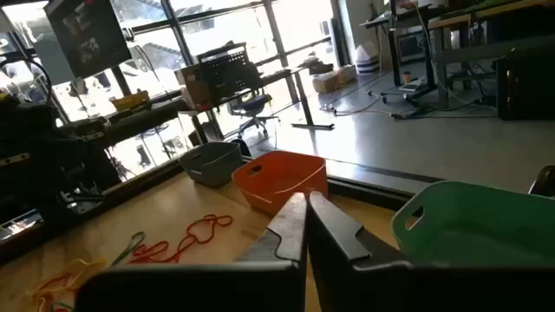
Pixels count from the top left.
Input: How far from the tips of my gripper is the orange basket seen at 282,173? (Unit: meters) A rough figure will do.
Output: 0.41 m
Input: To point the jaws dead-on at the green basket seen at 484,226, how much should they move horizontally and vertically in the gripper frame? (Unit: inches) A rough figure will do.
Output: right 7 in; down 4 in
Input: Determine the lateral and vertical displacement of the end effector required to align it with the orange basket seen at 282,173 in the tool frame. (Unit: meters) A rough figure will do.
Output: left 0.01 m; down 0.15 m
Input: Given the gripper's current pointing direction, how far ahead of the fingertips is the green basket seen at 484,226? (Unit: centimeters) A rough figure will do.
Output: 14 cm
